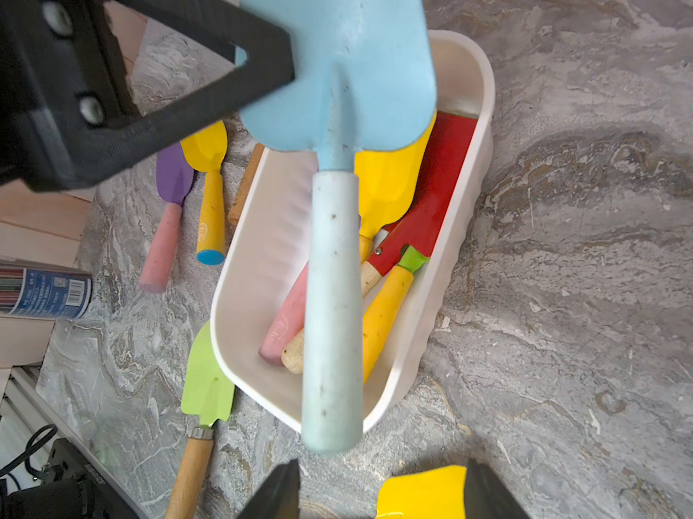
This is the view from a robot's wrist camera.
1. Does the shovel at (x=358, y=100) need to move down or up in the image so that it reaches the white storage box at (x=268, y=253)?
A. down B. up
A. down
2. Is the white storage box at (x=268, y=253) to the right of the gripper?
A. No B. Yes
A. No
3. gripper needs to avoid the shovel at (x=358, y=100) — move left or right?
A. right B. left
A. right
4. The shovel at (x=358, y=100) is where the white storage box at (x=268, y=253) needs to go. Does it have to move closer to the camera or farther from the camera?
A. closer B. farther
A. closer
